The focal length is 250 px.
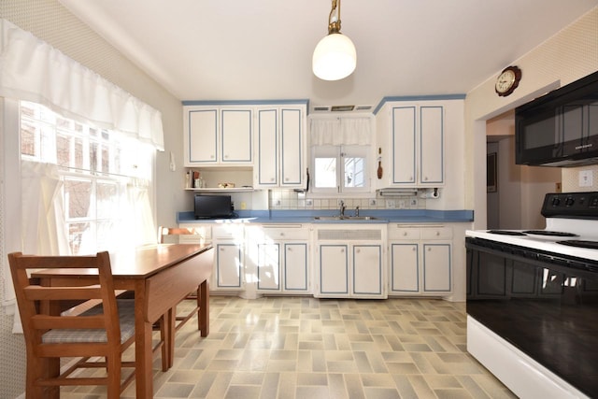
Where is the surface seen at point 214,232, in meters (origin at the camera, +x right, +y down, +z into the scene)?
(-0.99, 0.38, 2.91)

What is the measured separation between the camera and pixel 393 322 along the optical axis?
91.2 inches

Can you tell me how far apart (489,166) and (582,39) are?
9.25ft

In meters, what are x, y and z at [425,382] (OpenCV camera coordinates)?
(0.79, 1.14, 1.55)

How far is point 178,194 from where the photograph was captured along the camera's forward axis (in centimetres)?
300

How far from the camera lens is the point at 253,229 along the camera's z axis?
2902 millimetres

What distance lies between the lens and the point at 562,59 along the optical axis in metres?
1.81

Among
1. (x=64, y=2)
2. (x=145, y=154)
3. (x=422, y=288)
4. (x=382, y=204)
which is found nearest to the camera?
(x=64, y=2)

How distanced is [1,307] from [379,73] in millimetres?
3130

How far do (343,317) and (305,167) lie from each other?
1.70 metres

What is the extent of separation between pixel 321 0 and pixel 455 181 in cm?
242

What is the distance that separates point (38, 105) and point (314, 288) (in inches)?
107

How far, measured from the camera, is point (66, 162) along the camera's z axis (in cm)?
166

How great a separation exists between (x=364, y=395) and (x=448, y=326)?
126 centimetres

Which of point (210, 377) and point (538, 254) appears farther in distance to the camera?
point (210, 377)

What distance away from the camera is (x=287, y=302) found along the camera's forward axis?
2.79 m

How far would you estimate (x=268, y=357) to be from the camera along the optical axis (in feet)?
5.90

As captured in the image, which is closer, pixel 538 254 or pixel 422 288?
pixel 538 254

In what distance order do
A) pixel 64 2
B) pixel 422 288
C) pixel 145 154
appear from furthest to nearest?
pixel 422 288 → pixel 145 154 → pixel 64 2

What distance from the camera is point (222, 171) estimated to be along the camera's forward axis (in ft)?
11.1

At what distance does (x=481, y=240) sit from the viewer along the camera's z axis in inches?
66.2

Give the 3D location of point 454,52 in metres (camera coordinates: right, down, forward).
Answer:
(1.31, -1.23, 2.08)

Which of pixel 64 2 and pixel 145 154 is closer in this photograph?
pixel 64 2
